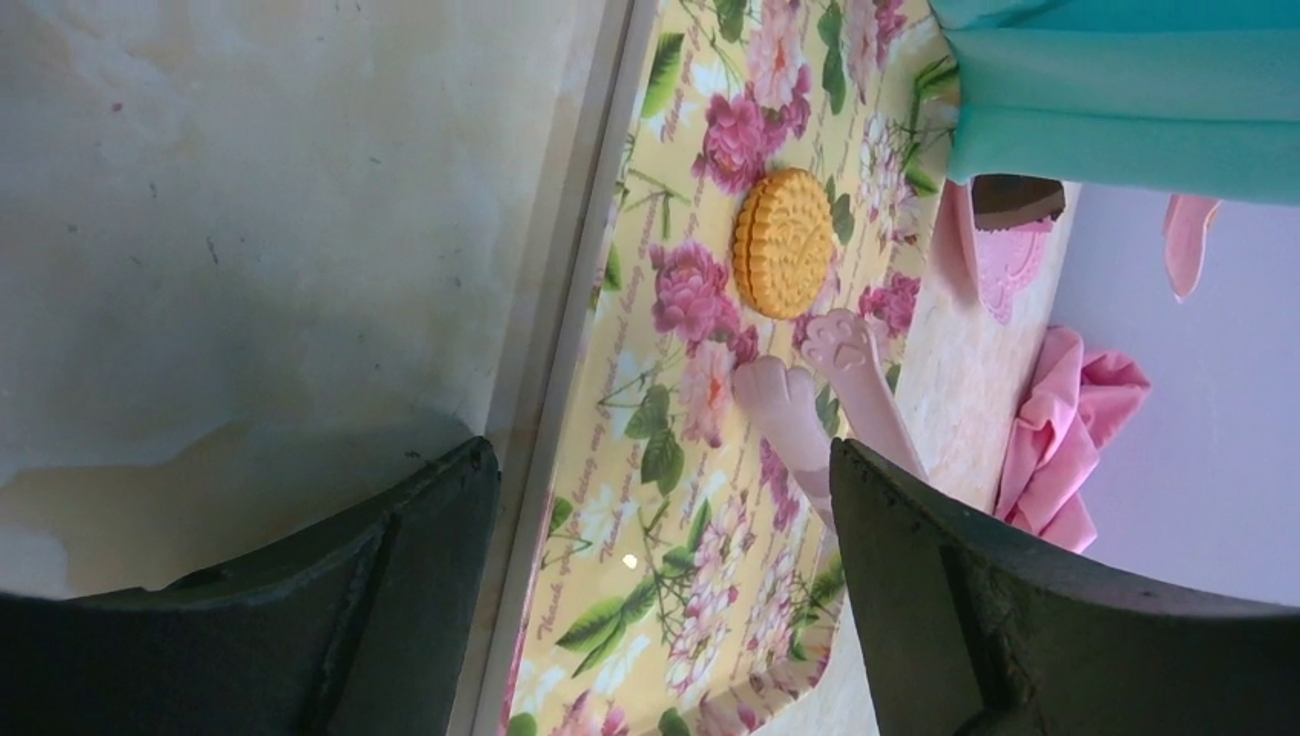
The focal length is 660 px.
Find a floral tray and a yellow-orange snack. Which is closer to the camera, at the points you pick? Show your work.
Floral tray: pixel (689, 591), depth: about 22.7 cm
Yellow-orange snack: pixel (782, 249), depth: about 20.7 cm
Comparison: 20.7 < 22.7
Closer: yellow-orange snack
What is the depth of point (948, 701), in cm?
8.7
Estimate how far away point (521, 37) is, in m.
0.14
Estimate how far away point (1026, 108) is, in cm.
27.3
